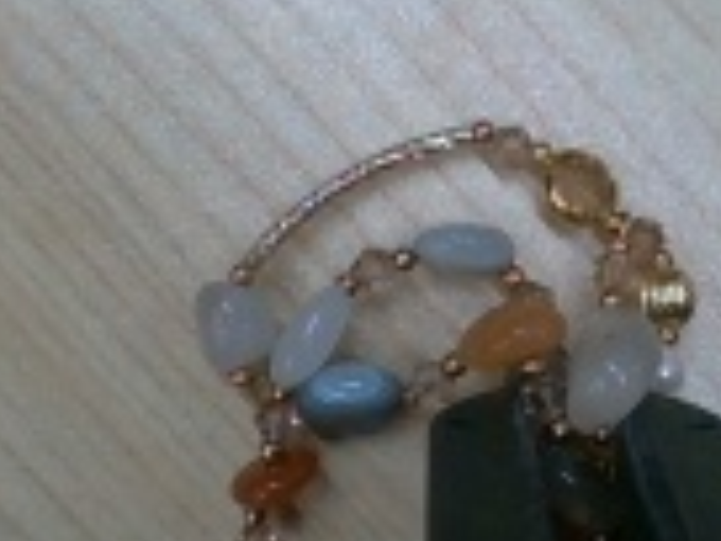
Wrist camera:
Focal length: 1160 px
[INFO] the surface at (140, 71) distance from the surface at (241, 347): 3 centimetres
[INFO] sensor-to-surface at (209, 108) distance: 12 centimetres
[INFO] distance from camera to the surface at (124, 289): 11 centimetres
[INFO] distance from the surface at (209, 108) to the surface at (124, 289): 2 centimetres
